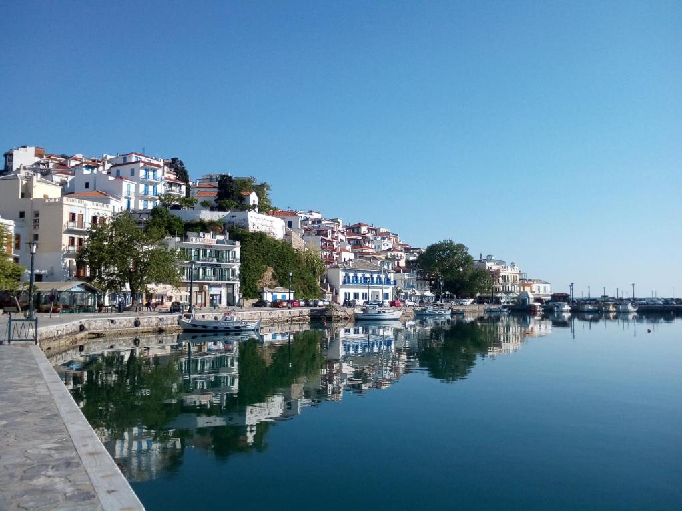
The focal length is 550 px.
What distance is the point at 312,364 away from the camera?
29828 millimetres

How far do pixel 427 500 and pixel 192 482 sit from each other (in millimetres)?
4877

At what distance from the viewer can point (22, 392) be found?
13.2 metres

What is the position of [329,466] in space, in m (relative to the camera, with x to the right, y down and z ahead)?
(-0.27, 4.94, 12.86)

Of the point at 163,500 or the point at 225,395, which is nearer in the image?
the point at 163,500

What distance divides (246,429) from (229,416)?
170 centimetres

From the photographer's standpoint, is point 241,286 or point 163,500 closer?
point 163,500

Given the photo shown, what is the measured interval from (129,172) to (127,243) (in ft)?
105

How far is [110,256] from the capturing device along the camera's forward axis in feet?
158

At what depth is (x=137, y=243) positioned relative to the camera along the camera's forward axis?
5028 cm

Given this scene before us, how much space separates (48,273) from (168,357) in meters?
27.2

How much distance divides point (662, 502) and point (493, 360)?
22.3m

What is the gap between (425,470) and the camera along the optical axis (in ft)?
41.7

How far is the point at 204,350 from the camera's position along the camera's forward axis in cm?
3544

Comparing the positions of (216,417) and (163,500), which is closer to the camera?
(163,500)

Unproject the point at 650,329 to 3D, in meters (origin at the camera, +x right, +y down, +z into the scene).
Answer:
(37.04, 8.81, 65.62)

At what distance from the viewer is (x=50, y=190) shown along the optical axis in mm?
57406

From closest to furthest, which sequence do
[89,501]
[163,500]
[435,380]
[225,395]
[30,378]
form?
[89,501], [163,500], [30,378], [225,395], [435,380]

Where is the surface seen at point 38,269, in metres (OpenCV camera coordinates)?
(-28.38, 1.28, 51.50)

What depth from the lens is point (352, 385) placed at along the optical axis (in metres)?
23.5

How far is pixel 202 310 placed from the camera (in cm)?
5700

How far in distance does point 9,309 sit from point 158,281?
1207 cm

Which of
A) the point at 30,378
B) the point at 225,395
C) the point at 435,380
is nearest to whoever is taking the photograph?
the point at 30,378
